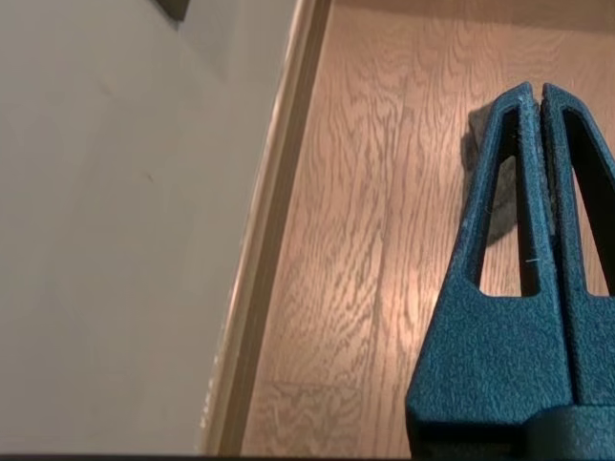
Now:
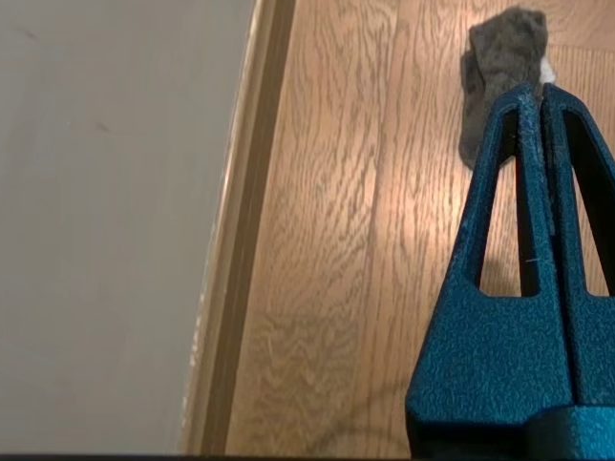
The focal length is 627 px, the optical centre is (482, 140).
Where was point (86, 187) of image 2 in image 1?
[133, 229]
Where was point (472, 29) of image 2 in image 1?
[470, 113]
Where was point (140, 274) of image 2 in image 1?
[167, 323]
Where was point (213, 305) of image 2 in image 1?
[226, 368]
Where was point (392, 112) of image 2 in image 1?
[397, 188]
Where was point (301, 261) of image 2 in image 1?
[309, 329]
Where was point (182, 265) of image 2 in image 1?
[202, 323]
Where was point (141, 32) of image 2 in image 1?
[187, 102]
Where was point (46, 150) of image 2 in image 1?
[107, 190]
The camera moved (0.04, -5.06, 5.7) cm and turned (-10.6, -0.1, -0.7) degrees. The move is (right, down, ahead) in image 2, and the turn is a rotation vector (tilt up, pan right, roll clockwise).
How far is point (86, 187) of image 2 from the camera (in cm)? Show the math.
In image 1: (133, 229)
Lens distortion: small
With the camera's turn undone = (133, 229) rotated by (10.6, 0.1, 0.7) degrees = (137, 108)
Disparity in y = 108 - 187 = -79 px
Pixels from centre = 108 - 140 = -32 px
Depth = (focal length × move down - pixels from centre × move ahead) / disparity = (627 × (-5.06) - (-32) × 5.7) / (-79) = (-3172.62 - (-182.4)) / (-79) = -2990.22 / (-79) = 37.9 cm
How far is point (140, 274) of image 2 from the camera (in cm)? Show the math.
In image 1: (167, 323)
Lens distortion: small
With the camera's turn undone = (167, 323) rotated by (10.6, 0.1, 0.7) degrees = (178, 198)
Disparity in y = 198 - 274 = -76 px
Pixels from centre = 198 - 140 = 58 px
Depth = (focal length × move down - pixels from centre × move ahead) / disparity = (627 × (-5.06) - 58 × 5.7) / (-76) = (-3172.62 - 330.6) / (-76) = -3503.22 / (-76) = 46.1 cm
